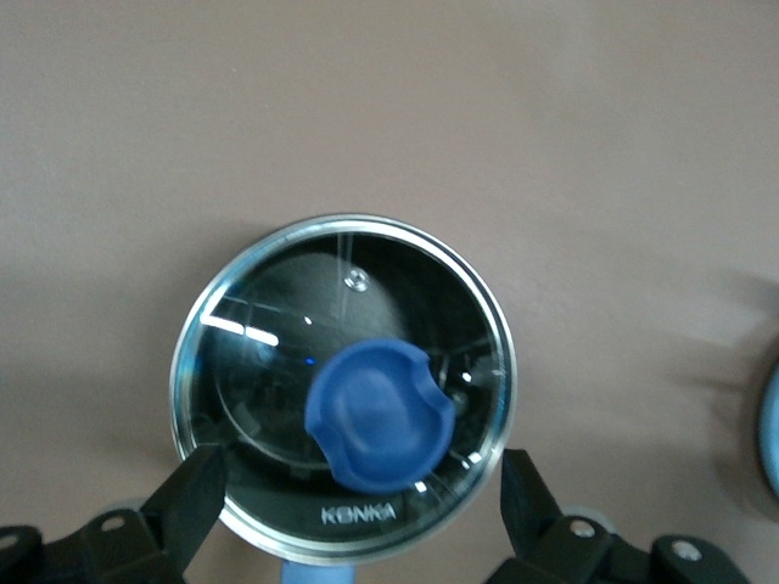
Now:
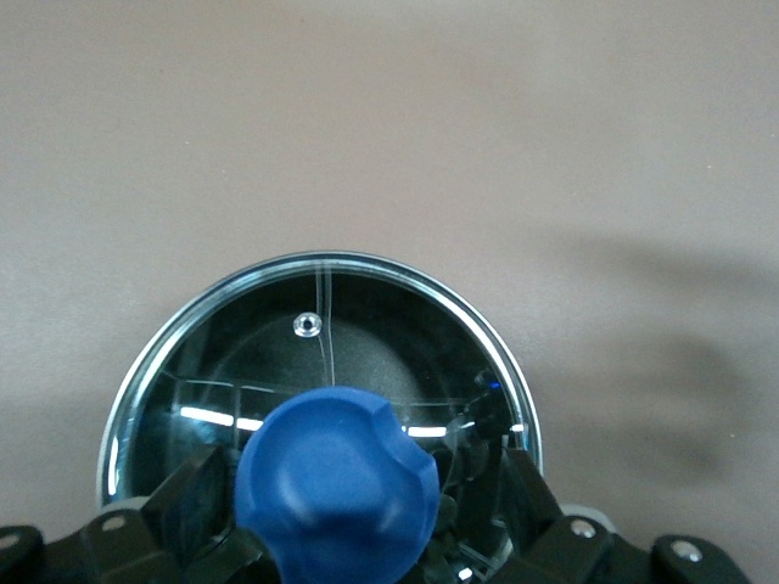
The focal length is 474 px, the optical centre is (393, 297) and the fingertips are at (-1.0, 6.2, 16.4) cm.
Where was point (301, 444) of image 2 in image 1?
[356, 378]
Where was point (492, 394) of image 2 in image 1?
[478, 352]
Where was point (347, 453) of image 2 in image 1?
[389, 390]
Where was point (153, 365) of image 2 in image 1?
[219, 292]
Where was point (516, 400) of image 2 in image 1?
[502, 362]
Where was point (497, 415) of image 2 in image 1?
[479, 368]
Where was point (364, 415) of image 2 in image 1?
[406, 363]
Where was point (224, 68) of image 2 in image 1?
out of view
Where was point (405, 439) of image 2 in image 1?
[433, 385]
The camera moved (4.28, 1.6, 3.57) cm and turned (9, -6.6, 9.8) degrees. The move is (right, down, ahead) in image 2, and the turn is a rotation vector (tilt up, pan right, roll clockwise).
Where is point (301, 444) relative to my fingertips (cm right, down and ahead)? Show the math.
In image 1: (356, 378)
Lens distortion: small
With the camera's turn undone = (356, 378) rotated by (-9, 6.6, -9.8) degrees = (432, 458)
Shift in x = 432 - 301 = 131 px
Pixels from centre = 432 - 393 = 39 px
Depth = (focal length × move right - pixels from centre × move ahead) / shift = (474 × 4.28 - 39 × 3.57) / 131 = (2028.72 - 139.23) / 131 = 1889.49 / 131 = 14.4 cm
Right of the camera = (x - centre x) × depth / focal length = (301 - 393) × 14.4 / 474 = -2.8 cm
Down from the camera = (y - centre y) × depth / focal length = (444 - 297) × 14.4 / 474 = 4.5 cm
Offset = (right, down, depth) - fingertips = (-2.8, 4.5, 14.4) - (-1.0, 6.2, 16.4) = (-1.8, -1.7, -2.0) cm
Between the fingers? no
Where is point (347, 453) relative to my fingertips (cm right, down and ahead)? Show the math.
In image 1: (389, 390)
Lens distortion: small
With the camera's turn undone = (389, 390) rotated by (-9, 6.6, -9.8) degrees = (468, 466)
Shift in x = 468 - 347 = 121 px
Pixels from centre = 468 - 393 = 75 px
Depth = (focal length × move right - pixels from centre × move ahead) / shift = (474 × 4.28 - 75 × 3.57) / 121 = (2028.72 - 267.75) / 121 = 1760.97 / 121 = 14.6 cm
Right of the camera = (x - centre x) × depth / focal length = (347 - 393) × 14.6 / 474 = -1.4 cm
Down from the camera = (y - centre y) × depth / focal length = (453 - 297) × 14.6 / 474 = 4.8 cm
Offset = (right, down, depth) - fingertips = (-1.4, 4.8, 14.6) - (-1.0, 6.2, 16.4) = (-0.4, -1.4, -1.8) cm
Between the fingers? maybe
